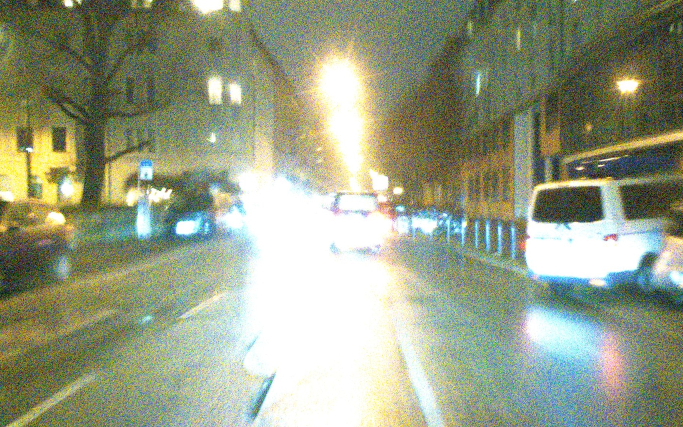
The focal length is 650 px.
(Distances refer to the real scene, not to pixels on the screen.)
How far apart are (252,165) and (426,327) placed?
44700mm

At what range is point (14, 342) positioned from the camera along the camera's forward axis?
723 centimetres

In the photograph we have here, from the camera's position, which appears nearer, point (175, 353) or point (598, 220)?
point (175, 353)

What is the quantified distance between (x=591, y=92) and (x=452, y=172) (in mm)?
19445

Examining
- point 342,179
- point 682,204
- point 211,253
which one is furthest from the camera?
point 342,179

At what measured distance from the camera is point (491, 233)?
20.5 metres

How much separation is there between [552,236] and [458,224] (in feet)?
59.5

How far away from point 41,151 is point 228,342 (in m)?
49.9

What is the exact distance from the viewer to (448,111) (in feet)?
143

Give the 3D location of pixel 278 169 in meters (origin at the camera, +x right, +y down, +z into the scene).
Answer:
(-6.88, -4.62, 70.99)

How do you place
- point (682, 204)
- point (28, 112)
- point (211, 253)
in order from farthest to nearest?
point (28, 112), point (211, 253), point (682, 204)

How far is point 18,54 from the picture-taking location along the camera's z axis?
51308 millimetres

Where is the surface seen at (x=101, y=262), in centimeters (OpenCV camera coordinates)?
(-629, 123, 1714)

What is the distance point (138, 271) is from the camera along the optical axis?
49.9 feet

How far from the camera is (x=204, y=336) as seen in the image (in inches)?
296

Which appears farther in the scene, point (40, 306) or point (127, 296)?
point (127, 296)

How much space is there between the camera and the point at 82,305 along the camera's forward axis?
10037mm

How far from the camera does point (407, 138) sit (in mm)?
35747

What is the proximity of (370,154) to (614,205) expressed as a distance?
26353mm

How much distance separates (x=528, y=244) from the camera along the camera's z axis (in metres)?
11.2

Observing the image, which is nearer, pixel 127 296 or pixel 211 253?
pixel 127 296

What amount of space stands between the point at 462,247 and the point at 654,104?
26.1ft

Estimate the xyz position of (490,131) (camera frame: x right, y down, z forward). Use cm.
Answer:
(1176, -617, 5041)
